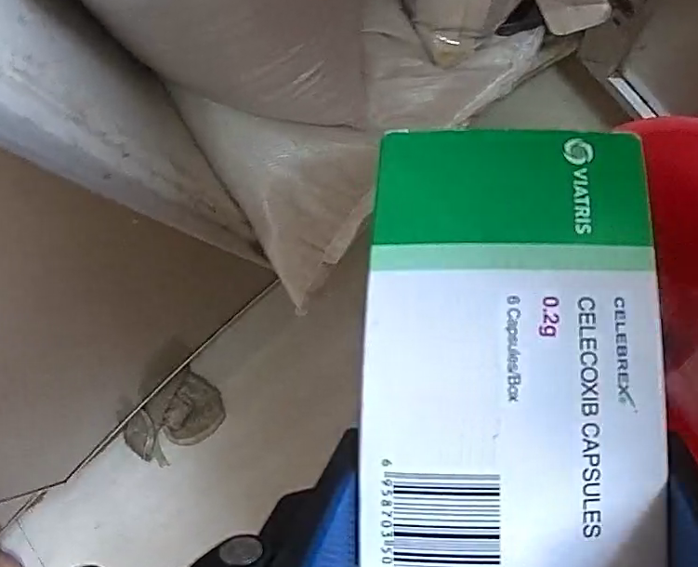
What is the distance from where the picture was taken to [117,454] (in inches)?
23.50

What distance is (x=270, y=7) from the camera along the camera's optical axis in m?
0.281

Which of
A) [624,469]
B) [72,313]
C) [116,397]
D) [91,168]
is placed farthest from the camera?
[116,397]

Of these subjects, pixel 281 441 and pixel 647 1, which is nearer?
pixel 647 1

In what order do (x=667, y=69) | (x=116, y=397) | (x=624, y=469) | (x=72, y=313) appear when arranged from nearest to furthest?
(x=624, y=469), (x=72, y=313), (x=667, y=69), (x=116, y=397)

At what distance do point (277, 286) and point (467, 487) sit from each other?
501mm

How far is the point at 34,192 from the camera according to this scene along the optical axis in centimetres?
19.3

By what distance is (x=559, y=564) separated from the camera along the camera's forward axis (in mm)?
78

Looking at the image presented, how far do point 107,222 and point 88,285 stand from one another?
0.051m

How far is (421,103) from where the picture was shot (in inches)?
16.08

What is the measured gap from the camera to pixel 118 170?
236mm

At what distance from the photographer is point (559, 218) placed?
0.309 ft

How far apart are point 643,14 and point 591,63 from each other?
11.4 centimetres

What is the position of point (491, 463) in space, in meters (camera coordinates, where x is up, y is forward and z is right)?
(-0.028, 0.085, 0.021)

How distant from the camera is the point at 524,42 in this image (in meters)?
0.409

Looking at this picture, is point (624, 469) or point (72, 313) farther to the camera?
point (72, 313)

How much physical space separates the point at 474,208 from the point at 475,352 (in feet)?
0.084

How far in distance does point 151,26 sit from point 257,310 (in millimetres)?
354

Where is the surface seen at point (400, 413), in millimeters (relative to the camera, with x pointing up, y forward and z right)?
(-21, 91, 8)

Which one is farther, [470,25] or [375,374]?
[470,25]

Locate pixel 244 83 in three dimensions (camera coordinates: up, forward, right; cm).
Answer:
(11.9, 33.2, -6.8)

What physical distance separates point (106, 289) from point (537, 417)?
278 millimetres

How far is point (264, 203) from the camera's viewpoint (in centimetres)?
39.9
